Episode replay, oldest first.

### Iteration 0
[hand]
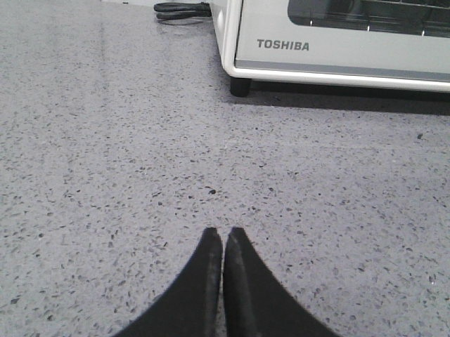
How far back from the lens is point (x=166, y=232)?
17.6 centimetres.

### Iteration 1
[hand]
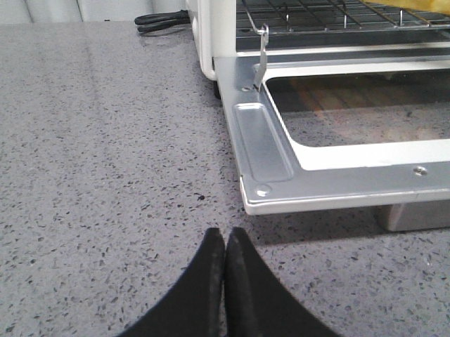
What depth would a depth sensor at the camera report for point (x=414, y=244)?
17.2 centimetres.
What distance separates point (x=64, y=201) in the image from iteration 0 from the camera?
18.7 centimetres.
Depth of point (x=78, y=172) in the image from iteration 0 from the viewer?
20.7 centimetres.
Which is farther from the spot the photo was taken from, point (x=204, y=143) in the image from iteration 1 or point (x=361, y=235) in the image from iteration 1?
Point (x=204, y=143) in the image from iteration 1.
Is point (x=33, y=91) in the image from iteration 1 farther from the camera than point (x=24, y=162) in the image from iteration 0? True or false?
True.
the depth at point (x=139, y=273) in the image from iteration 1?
16.3 centimetres.
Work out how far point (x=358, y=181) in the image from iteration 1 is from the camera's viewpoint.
15.7 centimetres.
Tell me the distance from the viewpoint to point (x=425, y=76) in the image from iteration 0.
27.4 centimetres.
